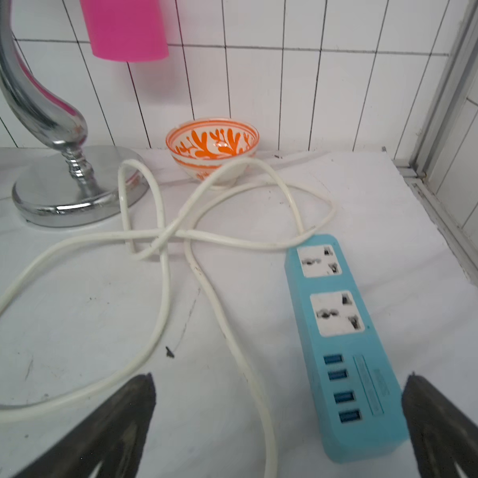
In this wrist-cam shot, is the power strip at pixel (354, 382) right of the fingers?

Yes.

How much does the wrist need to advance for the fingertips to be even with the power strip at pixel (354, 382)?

4.6 centimetres.

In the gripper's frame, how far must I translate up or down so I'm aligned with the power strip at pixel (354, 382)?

Down by 5.7 centimetres.

